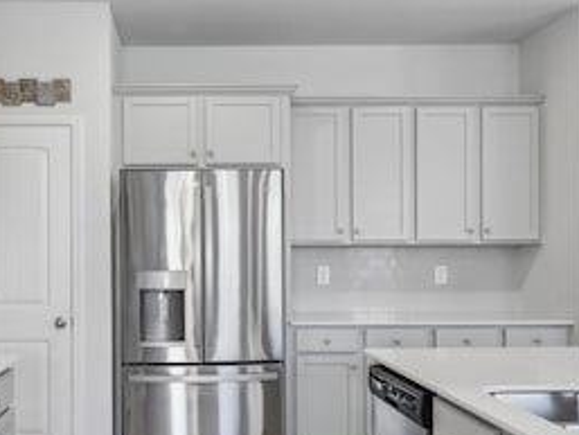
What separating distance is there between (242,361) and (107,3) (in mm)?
2093

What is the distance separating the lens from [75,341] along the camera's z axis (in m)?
3.98

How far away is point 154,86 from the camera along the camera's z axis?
14.4 ft

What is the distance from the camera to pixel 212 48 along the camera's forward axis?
5048mm

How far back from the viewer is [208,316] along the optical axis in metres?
4.03

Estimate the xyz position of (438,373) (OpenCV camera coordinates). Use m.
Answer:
(0.46, 0.50, 2.49)

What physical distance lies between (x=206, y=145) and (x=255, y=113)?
34 cm

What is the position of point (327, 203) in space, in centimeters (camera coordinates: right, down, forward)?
(22, -8, 486)

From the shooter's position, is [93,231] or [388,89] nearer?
[93,231]

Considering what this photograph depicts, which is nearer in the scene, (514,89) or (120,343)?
(120,343)

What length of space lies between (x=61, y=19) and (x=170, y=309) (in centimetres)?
170

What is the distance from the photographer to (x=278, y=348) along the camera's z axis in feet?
13.4

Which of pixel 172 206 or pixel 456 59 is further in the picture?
pixel 456 59

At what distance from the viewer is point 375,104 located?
491cm

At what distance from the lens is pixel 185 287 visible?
13.2 ft

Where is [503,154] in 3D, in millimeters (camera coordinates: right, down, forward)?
(1293, -377, 4976)

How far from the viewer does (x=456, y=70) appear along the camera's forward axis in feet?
17.3

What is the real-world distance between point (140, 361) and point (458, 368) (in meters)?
1.97

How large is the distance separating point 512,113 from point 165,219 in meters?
2.34

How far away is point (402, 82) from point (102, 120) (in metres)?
2.10

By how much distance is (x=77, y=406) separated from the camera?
155 inches
